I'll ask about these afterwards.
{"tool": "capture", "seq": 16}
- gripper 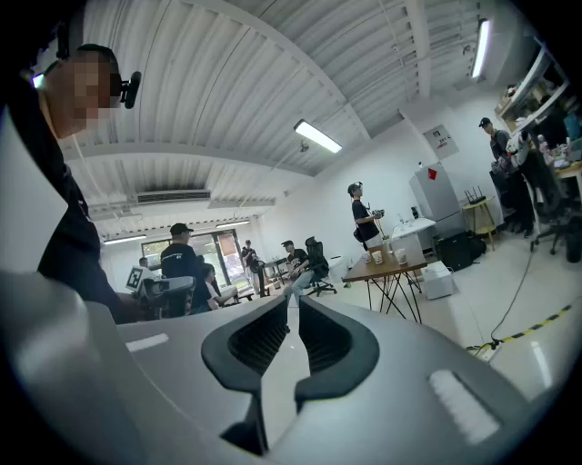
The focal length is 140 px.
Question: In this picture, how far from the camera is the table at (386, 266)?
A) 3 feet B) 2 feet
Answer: A)

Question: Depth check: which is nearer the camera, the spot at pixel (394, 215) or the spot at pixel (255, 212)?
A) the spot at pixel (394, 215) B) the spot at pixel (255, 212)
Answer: A)

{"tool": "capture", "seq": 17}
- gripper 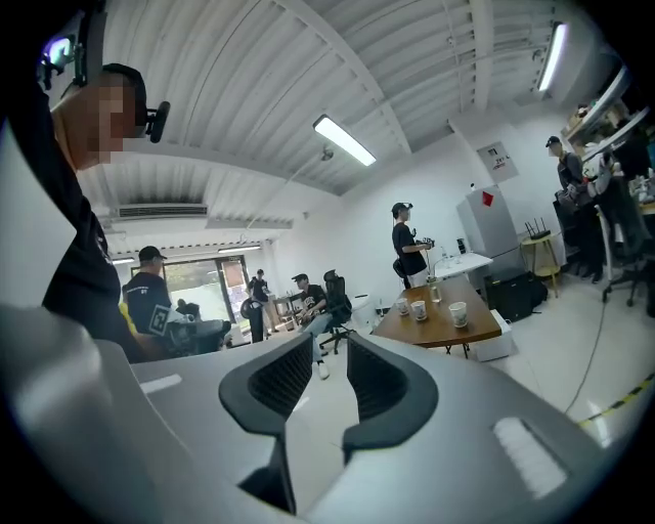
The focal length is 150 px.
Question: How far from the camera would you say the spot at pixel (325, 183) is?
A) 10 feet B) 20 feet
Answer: A)

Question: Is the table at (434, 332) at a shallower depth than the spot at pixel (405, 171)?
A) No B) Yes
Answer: B)

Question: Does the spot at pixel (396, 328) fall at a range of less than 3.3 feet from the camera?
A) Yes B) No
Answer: A)

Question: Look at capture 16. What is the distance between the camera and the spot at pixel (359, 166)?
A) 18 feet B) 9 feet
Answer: B)

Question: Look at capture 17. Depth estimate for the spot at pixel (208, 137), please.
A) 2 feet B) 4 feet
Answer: B)

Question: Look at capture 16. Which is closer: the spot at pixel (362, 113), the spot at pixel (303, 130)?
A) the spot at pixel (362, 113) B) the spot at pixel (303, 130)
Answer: B)

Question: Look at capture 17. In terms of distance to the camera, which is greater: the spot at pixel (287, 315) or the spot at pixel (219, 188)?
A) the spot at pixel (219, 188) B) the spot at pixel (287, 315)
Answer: B)

